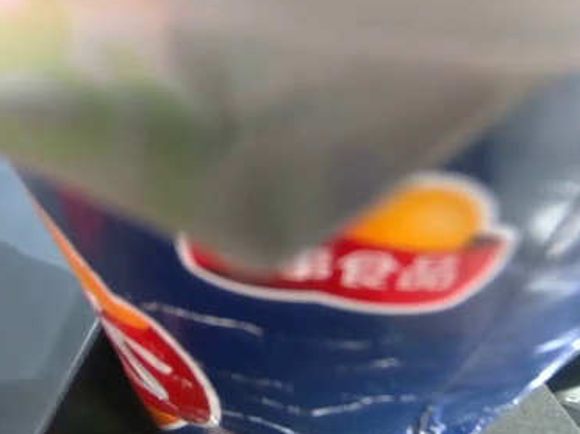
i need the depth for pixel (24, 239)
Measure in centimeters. 22.9 cm.
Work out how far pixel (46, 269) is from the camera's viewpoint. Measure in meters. 0.225 m.
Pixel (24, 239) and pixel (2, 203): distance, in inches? 0.9 in.
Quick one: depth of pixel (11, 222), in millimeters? 231 mm.
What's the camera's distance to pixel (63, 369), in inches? 8.1 in.
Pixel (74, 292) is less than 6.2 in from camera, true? No.
